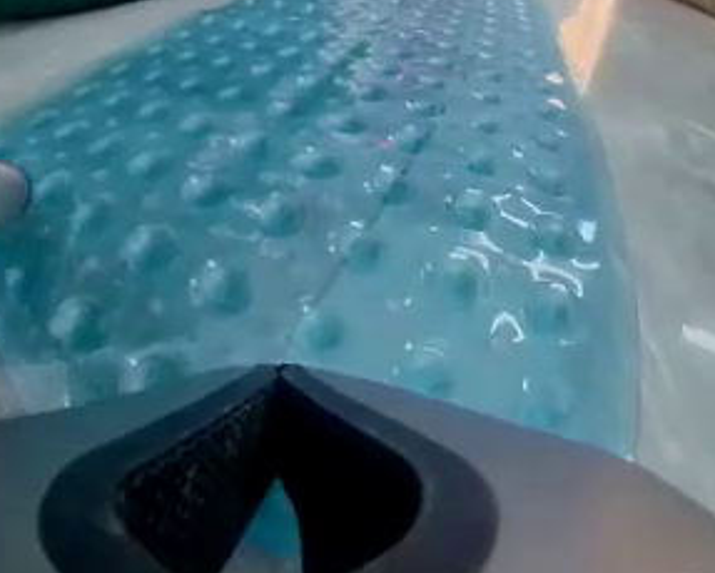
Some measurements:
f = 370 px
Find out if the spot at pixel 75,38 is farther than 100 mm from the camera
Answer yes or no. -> yes
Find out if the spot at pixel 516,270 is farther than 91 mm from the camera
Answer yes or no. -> yes
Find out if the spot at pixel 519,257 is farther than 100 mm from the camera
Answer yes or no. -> yes
